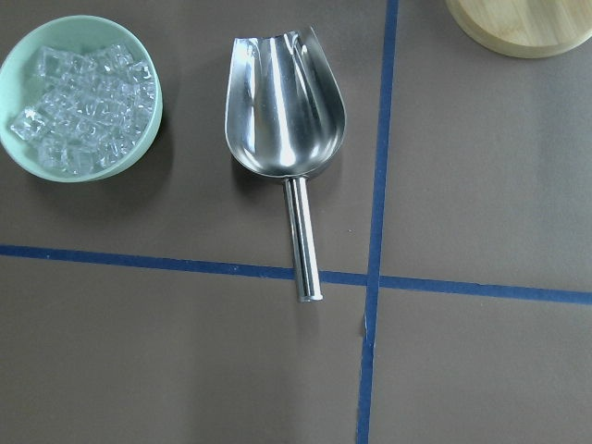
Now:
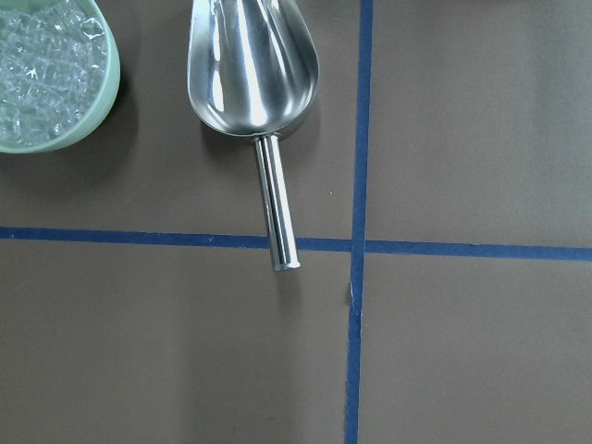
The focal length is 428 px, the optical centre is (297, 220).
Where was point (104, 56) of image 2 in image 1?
[150, 98]
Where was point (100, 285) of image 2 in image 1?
[128, 307]
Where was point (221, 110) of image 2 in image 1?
[253, 150]
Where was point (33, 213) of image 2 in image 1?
[69, 236]
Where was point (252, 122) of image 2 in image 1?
[281, 163]
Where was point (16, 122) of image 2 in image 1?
[63, 153]
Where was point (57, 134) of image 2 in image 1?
[104, 167]
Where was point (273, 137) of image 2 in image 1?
[301, 179]
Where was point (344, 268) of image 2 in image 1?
[359, 301]
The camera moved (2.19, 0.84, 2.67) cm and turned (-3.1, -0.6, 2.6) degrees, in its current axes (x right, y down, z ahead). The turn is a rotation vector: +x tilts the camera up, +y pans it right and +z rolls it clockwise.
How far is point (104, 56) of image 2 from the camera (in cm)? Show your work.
Match in image 1: (150, 98)
Lens distortion: small
Corrected for the turn = (150, 98) rotated by (3.1, 0.6, -2.6) degrees = (147, 80)
Disparity in x = 147 - 104 = 43 px
Pixels from centre = 147 - 297 = -150 px
Depth = (focal length * move right - pixels from centre * move ahead) / disparity = (428 * 2.19 - (-150) * 2.67) / 43 = (937.32 - (-400.5)) / 43 = 1337.82 / 43 = 31.1 cm
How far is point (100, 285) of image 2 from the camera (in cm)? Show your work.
Match in image 1: (128, 307)
Lens distortion: small
Corrected for the turn = (128, 307) rotated by (3.1, 0.6, -2.6) degrees = (138, 290)
Disparity in x = 138 - 100 = 38 px
Pixels from centre = 138 - 297 = -159 px
Depth = (focal length * move right - pixels from centre * move ahead) / disparity = (428 * 2.19 - (-159) * 2.67) / 38 = (937.32 - (-424.53)) / 38 = 1361.85 / 38 = 35.8 cm
